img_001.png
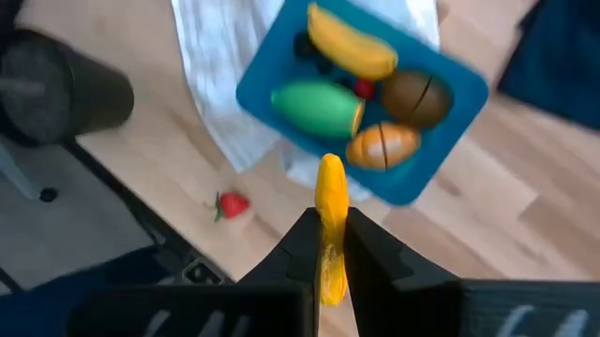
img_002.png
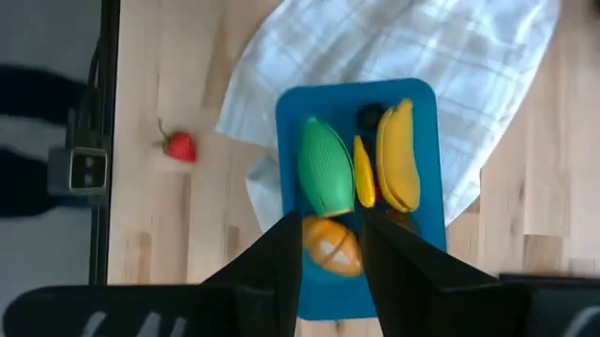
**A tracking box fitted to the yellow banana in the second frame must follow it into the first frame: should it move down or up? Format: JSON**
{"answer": "up"}

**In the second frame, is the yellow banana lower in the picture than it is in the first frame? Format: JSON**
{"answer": "yes"}

